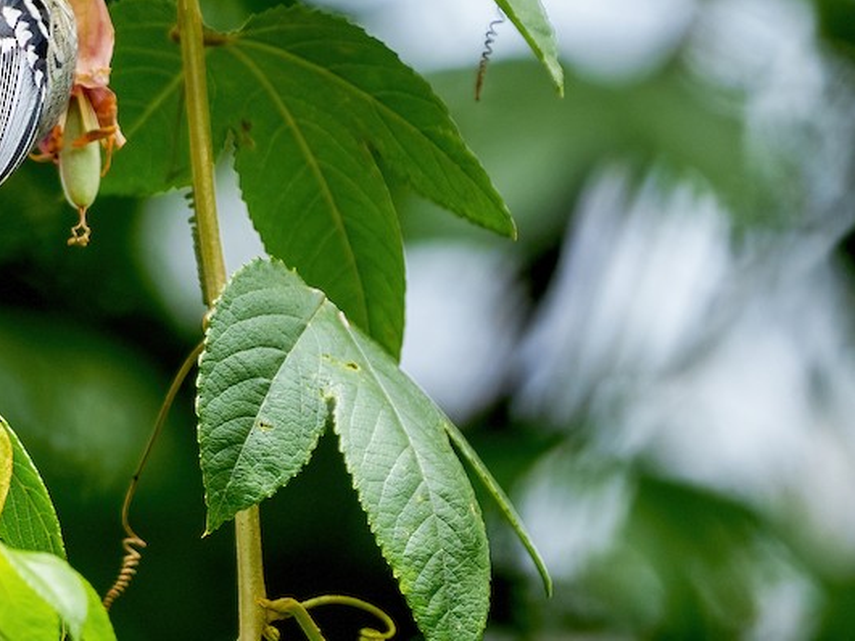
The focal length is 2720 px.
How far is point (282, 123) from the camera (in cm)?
81.3
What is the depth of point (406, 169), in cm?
79.7
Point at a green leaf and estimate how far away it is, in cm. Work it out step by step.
Location: (305, 145)
Endpoints: (111, 18), (509, 234)
Span in pixels = sqrt((509 - 111)^2 + (234 - 18)^2) = 453 px
True span: about 13.4 cm
Depth = focal length * true span / span in pixels = 2720 * 13.4 / 453 = 80.5 cm
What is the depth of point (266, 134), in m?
0.814
